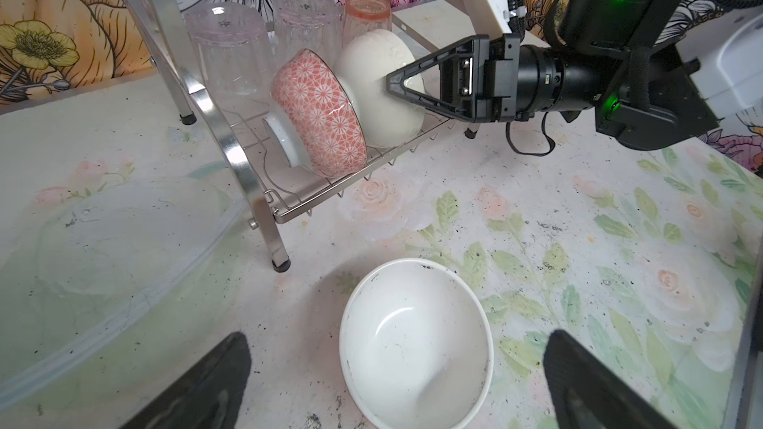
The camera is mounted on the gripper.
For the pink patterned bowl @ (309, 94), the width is 4.9 centimeters.
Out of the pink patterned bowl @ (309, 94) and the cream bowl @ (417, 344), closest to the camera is the pink patterned bowl.
